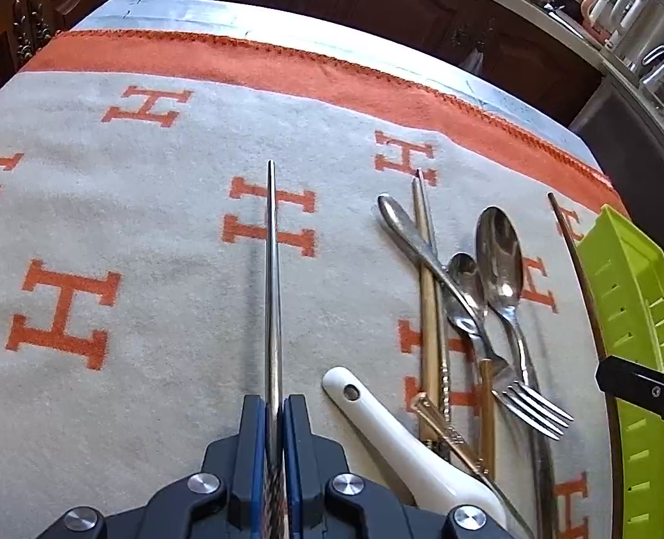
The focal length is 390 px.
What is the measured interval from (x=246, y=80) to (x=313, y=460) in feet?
0.854

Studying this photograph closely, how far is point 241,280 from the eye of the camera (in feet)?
0.555

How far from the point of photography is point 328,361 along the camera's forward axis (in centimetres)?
16.2

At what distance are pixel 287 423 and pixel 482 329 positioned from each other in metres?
0.127

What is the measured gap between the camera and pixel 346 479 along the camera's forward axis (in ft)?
0.260

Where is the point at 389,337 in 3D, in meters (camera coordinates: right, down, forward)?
(0.027, 0.031, 0.179)

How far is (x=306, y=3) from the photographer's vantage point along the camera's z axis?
0.669 m

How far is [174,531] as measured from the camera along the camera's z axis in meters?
0.056

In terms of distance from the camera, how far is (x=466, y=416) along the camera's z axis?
17.0cm

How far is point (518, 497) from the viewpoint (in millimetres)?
156

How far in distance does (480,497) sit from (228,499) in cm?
11.2

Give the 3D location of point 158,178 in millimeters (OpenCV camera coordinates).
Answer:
(-88, -49, 186)

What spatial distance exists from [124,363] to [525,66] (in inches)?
39.92

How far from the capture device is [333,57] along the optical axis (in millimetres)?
318

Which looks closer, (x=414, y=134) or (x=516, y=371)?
(x=516, y=371)

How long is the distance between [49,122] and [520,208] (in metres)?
0.337

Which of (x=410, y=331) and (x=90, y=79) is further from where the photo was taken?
(x=90, y=79)

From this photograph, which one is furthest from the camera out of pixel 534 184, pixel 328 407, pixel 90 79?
pixel 534 184

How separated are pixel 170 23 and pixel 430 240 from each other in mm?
310

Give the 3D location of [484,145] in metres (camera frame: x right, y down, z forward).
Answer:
(0.137, -0.111, 0.319)

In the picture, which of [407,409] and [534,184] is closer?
[407,409]

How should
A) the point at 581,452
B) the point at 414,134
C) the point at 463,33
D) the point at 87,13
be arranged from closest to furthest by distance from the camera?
the point at 581,452 < the point at 414,134 < the point at 87,13 < the point at 463,33

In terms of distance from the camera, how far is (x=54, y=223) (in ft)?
0.500
